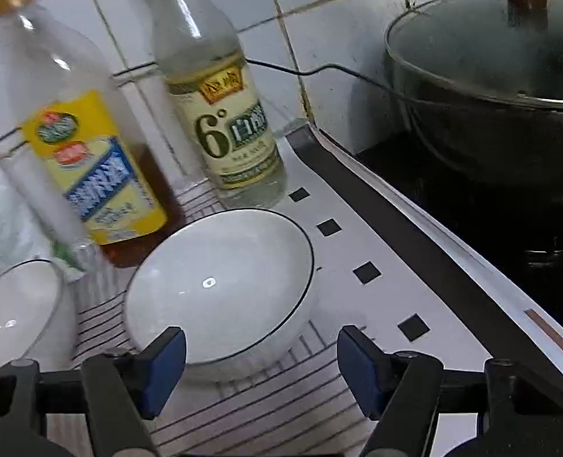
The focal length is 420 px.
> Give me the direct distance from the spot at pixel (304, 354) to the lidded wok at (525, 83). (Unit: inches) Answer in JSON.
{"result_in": 8.7}
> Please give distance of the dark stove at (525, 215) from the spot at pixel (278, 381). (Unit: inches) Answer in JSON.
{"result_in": 8.6}
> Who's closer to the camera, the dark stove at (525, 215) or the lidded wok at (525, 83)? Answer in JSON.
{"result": "lidded wok"}
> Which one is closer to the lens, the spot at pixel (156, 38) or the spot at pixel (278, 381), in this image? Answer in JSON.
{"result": "spot at pixel (278, 381)"}
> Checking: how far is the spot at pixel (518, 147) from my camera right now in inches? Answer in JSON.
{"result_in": 9.8}
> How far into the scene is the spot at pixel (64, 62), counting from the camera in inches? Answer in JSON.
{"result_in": 10.0}
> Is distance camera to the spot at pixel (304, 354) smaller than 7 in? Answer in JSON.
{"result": false}
